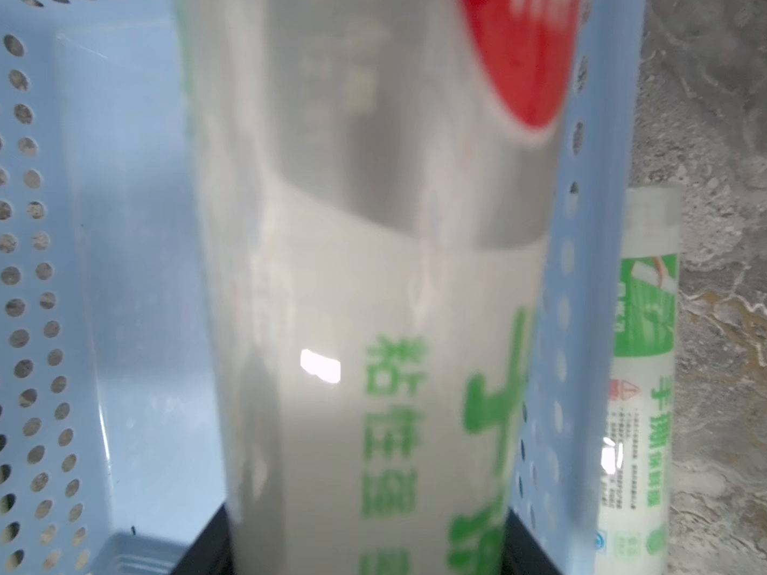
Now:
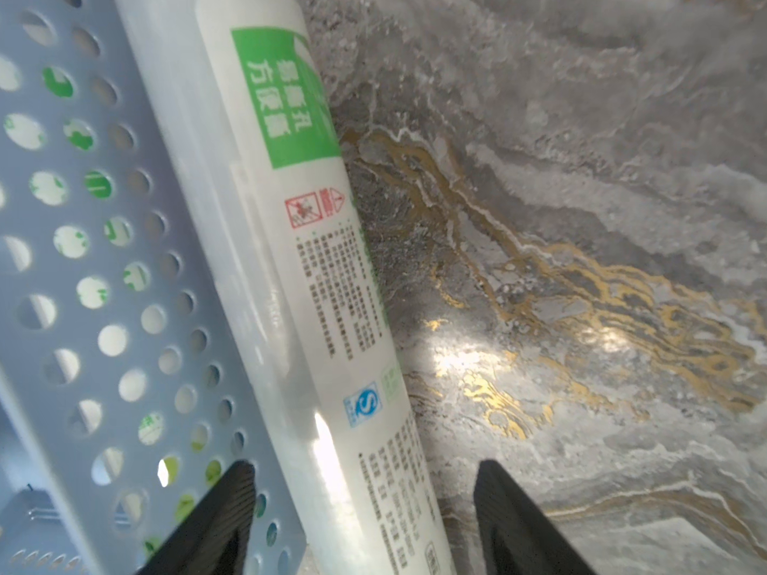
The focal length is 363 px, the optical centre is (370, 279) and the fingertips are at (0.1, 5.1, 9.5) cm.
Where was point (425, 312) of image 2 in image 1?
[728, 446]
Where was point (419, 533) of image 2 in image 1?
out of view
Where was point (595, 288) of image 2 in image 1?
out of view
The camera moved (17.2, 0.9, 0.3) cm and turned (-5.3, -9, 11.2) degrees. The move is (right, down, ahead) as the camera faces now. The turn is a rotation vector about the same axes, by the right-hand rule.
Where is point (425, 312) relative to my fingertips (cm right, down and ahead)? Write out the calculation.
Same point in image 1: (728, 446)
Lens distortion: small
Corrected for the turn = (728, 446) rotated by (5.3, 9, -11.2) degrees = (876, 347)
Disparity in x = 876 - 425 = 451 px
Pixels from centre = 876 - 370 = 506 px
Depth = (focal length * move right - pixels from centre * move ahead) / disparity = (363 * 17.2 - 506 * 0.3) / 451 = (6243.6 - 151.8) / 451 = 6091.8 / 451 = 13.5 cm
Right of the camera = (x - centre x) * depth / focal length = (425 - 370) * 13.5 / 363 = 2.0 cm
Down from the camera = (y - centre y) * depth / focal length = (312 - 279) * 13.5 / 363 = 1.2 cm
From the fingertips = (right, down, depth) - fingertips = (2.0, 1.2, 13.5) - (0.1, 5.1, 9.5) = (1.9, -3.9, 4.0) cm
Between the fingers? no
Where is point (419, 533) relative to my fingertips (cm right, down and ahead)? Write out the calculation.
Same point in image 1: out of view, so can't triangulate
Depth: about 12.6 cm
Right of the camera: about 1.7 cm
Down from the camera: about 8.3 cm
From the fingertips = (right, down, depth) - fingertips = (1.7, 8.3, 12.6) - (0.1, 5.1, 9.5) = (1.6, 3.2, 3.1) cm
Between the fingers? no
